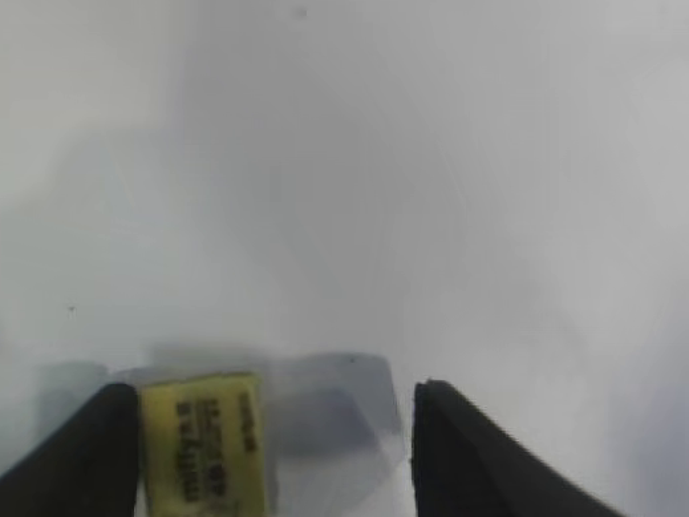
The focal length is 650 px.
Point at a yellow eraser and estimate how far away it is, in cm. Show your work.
Location: (206, 487)
Edges: (146, 476), (263, 466)
Size in pixels = √((263 − 146)² + (476 − 466)²) = 117 px
Real size ≈ 2.1 cm
Distance from the camera = focal length × real size / size in pixels = 650 × 2.1 / 117 = 11.7 cm
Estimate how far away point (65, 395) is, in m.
0.128
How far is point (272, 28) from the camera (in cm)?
13.4
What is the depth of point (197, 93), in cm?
13.3
